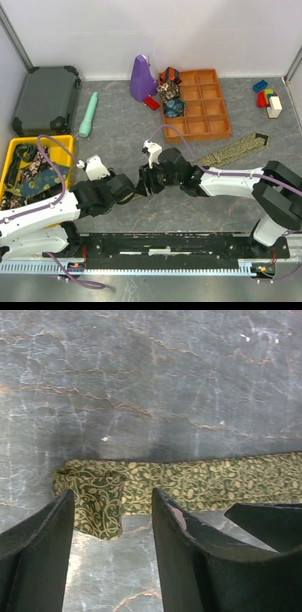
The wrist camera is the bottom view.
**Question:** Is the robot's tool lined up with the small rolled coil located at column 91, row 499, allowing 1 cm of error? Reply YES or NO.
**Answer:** NO.

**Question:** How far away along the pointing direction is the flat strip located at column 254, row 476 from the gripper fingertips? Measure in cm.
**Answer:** 6.1 cm.

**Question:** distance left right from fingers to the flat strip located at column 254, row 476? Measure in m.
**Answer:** Right by 0.126 m.

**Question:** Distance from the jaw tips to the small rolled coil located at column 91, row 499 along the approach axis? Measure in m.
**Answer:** 0.008 m.

